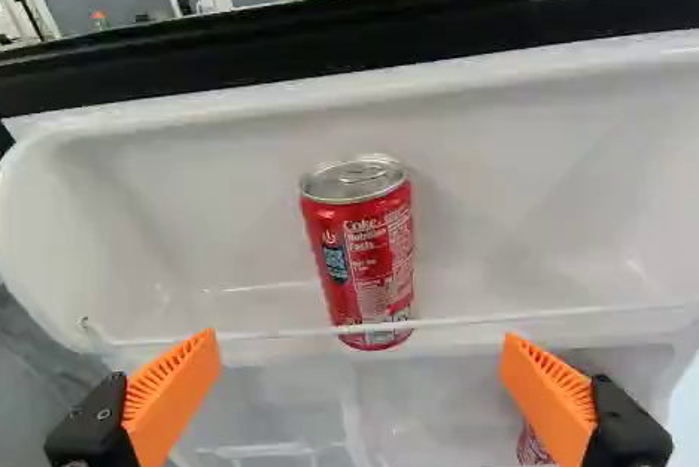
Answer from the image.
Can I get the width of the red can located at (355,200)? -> 50 millimeters.
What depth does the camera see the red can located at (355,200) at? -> 156 millimeters.
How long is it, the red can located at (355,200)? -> 87 millimeters.
